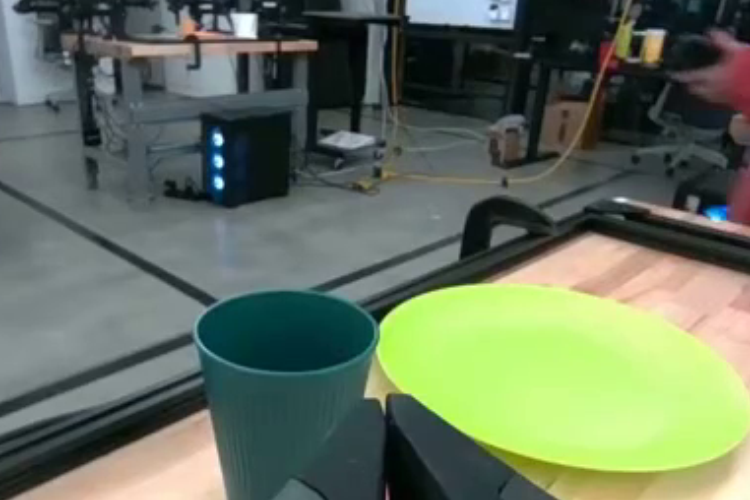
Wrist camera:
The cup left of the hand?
Yes
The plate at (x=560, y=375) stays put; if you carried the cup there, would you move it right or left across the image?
Right
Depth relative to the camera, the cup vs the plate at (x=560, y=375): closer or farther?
Closer
